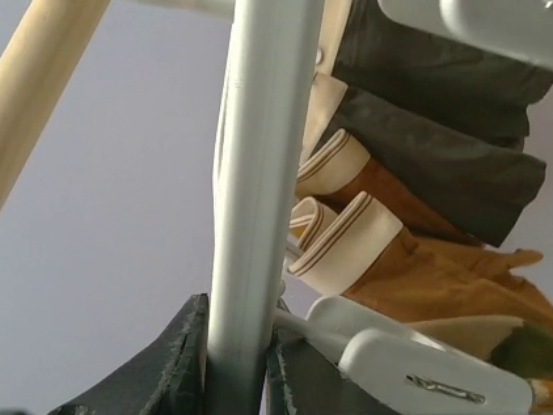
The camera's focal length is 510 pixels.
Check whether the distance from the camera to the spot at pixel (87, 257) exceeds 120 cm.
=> no
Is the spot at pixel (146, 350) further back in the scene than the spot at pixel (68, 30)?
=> no
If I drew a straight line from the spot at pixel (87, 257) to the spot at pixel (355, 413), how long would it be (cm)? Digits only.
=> 49
